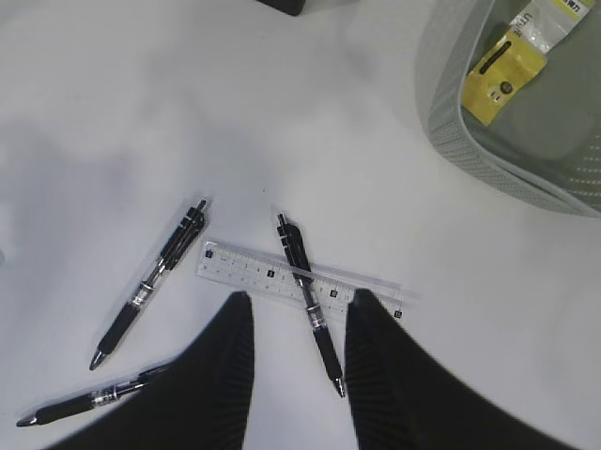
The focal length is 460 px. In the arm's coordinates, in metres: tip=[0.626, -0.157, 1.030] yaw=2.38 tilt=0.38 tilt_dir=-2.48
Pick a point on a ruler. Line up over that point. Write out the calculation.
Ruler: at (300, 284)
Where the gripper would land: (274, 223)
Error right in the picture ≈ 0.020 m
Error up in the picture ≈ -0.046 m
Picture right, in the arm's axes = (cos(yaw), sin(yaw)) = (cos(2.38), sin(2.38)) = (-0.724, 0.690)
Picture up, in the arm's axes = (-sin(yaw), cos(yaw)) = (-0.690, -0.724)
Move = error right × picture right + error up × picture up = 0.020 × (-0.724, 0.690) + (-0.046) × (-0.690, -0.724) = (0.017, 0.047) m
Goal = tip + move = (0.626, -0.157) + (0.017, 0.047) = (0.643, -0.110) m
Length of the move = √(0.017² + 0.047²) = 0.050 m
Already lined up (within 0.02 m)? 0.050 ≥ 0.02, so no
